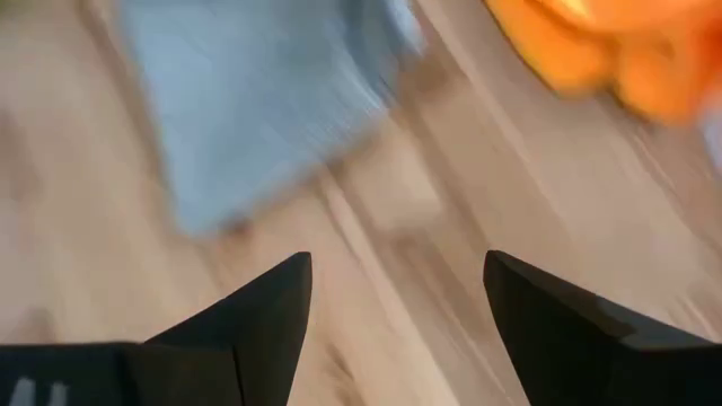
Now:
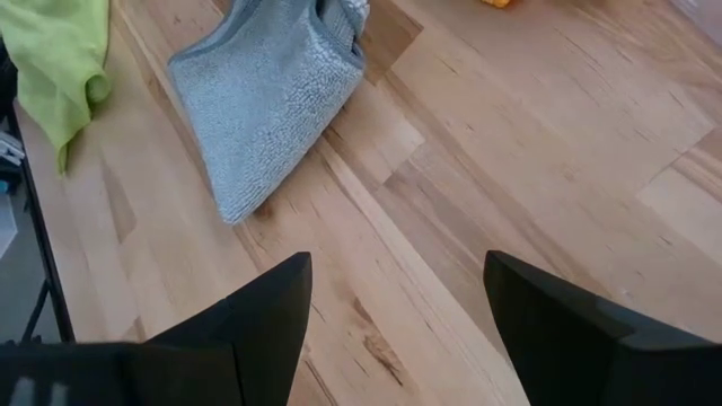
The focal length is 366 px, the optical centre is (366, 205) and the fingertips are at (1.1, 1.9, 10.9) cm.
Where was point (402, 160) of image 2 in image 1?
[416, 225]
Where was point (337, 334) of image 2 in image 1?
[307, 380]
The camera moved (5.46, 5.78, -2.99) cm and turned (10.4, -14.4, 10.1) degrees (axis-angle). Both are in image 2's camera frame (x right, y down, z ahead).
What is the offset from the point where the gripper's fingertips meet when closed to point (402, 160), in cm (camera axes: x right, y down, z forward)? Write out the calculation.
Match in image 1: (416, 225)
Lens distortion: small
With the camera's turn undone = (416, 225) rotated by (-10.4, 14.4, -10.1) degrees = (527, 278)
Shift in x = 527 − 402 = 125 px
Pixels from centre = 527 − 366 = 161 px
Depth = (focal length × move right − pixels from centre × move ahead) / shift = (366 × 5.46 − 161 × (-2.99)) / 125 = (1998.36 − (-481.39)) / 125 = 2479.75 / 125 = 19.8 cm
Right of the camera = (x − centre x) × depth / focal length = (402 − 366) × 19.8 / 366 = 1.9 cm
Down from the camera = (y − centre y) × depth / focal length = (160 − 205) × 19.8 / 366 = -2.4 cm
Offset = (right, down, depth) − fingertips = (1.9, -2.4, 19.8) − (1.1, 1.9, 10.9) = (0.8, -4.3, 8.9) cm
Would closing now pinch that exact spot? no
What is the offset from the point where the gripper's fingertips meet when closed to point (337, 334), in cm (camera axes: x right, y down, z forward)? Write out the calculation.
Match in image 1: (307, 380)
Lens distortion: small
With the camera's turn undone = (307, 380) rotated by (-10.4, 14.4, -10.1) degrees = (440, 471)
Shift in y = 471 − 334 = 137 px
Pixels from centre = 471 − 205 = 266 px
Depth = (focal length × move down − pixels from centre × move ahead) / shift = (366 × 5.78 − 266 × (-2.99)) / 137 = (2115.48 − (-795.34)) / 137 = 2910.82 / 137 = 21.2 cm
Right of the camera = (x − centre x) × depth / focal length = (337 − 366) × 21.2 / 366 = -1.7 cm
Down from the camera = (y − centre y) × depth / focal length = (334 − 205) × 21.2 / 366 = 7.5 cm
Offset = (right, down, depth) − fingertips = (-1.7, 7.5, 21.2) − (1.1, 1.9, 10.9) = (-2.8, 5.6, 10.3) cm
Would closing now pinch that exact spot? no
